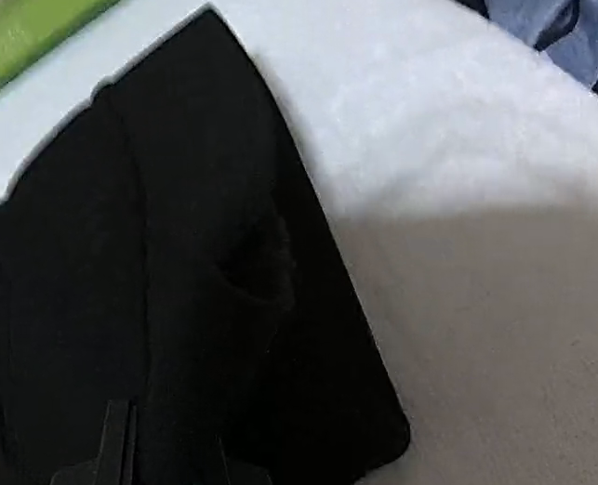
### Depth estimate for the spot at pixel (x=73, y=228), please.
8 inches from the camera.

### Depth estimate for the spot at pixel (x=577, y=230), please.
5 inches from the camera.

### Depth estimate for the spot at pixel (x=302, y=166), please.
7 inches from the camera.

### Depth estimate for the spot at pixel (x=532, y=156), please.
6 inches from the camera.

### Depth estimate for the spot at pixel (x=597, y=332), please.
4 inches from the camera.

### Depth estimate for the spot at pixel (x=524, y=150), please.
6 inches from the camera.

